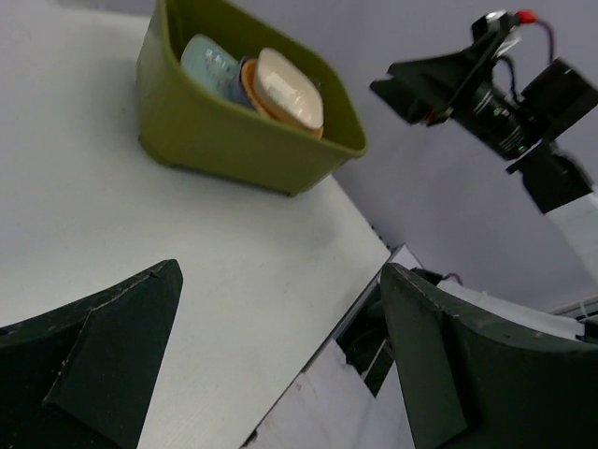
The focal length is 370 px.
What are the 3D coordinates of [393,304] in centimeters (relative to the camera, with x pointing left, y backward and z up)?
(-3.6, -12.9, -2.7)

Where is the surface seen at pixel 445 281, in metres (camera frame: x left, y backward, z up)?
(-0.239, -0.570, -0.083)

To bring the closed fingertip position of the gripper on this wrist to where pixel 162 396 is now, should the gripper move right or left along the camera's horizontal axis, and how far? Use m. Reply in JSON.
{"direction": "left", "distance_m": 0.136}

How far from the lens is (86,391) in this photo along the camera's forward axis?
0.274ft

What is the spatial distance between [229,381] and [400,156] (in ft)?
1.976

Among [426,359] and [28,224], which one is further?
[28,224]

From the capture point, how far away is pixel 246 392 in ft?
1.509

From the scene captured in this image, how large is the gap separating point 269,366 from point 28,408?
46.0 cm

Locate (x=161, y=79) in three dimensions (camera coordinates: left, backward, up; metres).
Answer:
(0.165, -0.461, 0.187)

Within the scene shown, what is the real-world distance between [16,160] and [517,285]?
92.5cm

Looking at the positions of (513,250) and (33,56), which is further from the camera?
(513,250)

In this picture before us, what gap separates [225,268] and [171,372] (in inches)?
6.52

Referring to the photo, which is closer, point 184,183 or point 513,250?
point 184,183

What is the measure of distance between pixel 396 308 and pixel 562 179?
1.371 ft

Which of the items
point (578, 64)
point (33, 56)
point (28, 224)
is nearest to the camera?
point (28, 224)

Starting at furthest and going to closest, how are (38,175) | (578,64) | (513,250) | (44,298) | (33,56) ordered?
1. (513,250)
2. (578,64)
3. (33,56)
4. (38,175)
5. (44,298)

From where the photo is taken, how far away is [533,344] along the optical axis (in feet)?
0.213

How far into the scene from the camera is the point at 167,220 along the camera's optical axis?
51.8 centimetres

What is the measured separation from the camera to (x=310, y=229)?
70.7 cm

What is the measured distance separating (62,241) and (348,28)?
690 millimetres

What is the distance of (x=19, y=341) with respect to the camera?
0.220 feet

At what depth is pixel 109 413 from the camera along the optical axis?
3.71 inches

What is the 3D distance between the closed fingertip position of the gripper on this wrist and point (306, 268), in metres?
0.498

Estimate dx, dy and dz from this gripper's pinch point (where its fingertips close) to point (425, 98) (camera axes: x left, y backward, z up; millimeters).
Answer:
(-158, -268, 165)

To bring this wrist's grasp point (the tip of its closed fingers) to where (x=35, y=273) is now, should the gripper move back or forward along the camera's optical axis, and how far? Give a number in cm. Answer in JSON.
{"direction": "forward", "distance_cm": 23.2}

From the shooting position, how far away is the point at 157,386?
40.0 cm

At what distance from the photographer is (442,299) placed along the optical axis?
0.327 ft
